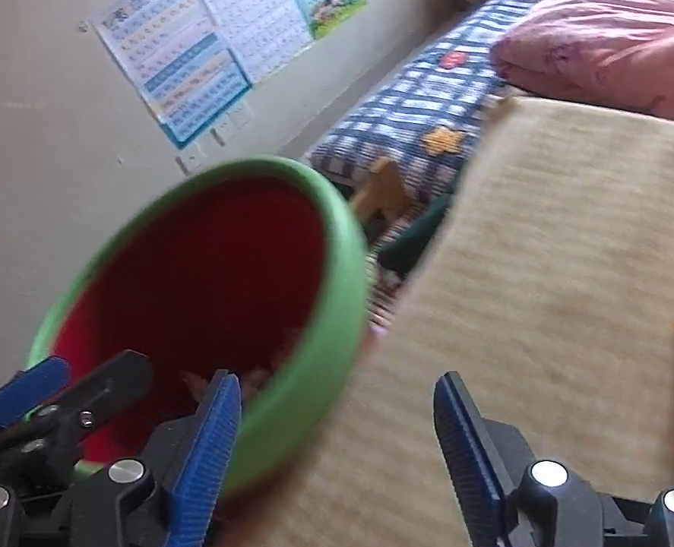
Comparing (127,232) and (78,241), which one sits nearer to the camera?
(127,232)

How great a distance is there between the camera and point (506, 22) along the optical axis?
114.4 cm

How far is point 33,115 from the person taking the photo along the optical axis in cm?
113.6

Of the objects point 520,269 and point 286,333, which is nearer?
point 520,269

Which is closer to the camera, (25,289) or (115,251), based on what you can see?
(115,251)

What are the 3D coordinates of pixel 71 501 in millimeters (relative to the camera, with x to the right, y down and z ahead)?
(-49, 43, 69)

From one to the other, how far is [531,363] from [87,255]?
5.011 ft

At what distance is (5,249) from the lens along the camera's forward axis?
1195mm

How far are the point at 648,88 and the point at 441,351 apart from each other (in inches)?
28.87

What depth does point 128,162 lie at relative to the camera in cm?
142.9

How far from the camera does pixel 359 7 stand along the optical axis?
6.316 feet

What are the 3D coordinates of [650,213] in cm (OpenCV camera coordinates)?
(18.9, -3.5, 23.5)

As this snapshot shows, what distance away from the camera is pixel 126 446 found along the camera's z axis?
312 mm

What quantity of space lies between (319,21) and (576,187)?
72.89 inches

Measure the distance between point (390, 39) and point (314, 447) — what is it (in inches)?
90.51

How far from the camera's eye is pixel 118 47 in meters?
1.257

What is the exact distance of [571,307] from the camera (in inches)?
8.72

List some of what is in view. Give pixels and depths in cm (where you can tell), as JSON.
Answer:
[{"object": "bin", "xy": [327, 241]}, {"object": "woven mat", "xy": [601, 228], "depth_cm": 24.3}]
